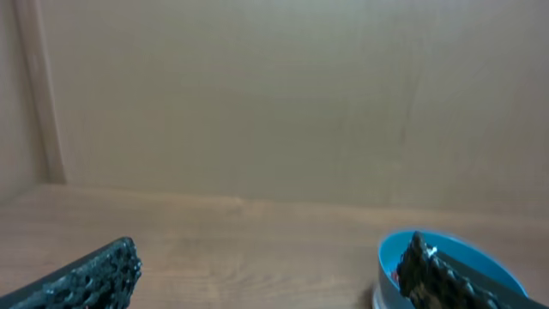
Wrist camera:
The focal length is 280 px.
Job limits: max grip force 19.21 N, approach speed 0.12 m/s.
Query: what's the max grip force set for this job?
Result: 19.21 N
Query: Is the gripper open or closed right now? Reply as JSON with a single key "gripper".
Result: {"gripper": "open"}
Query: Checking: how far is the plain beige wall at (275, 102) from my camera right now (centimetres)?
Result: approx. 62.1 cm
Query: distance from the spot at (88, 152) to the plain beige wall at (275, 102) (centimetres)?
Result: approx. 46.1 cm
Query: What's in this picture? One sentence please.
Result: A blurry view past two dark, textured gripper fingers of a light wooden surface with a plain beige panel behind it and a blue round container at the lower right.
Query: What's the distance to the spot at (88, 152) from the camera position (centimetres)?
Result: approx. 65.9 cm
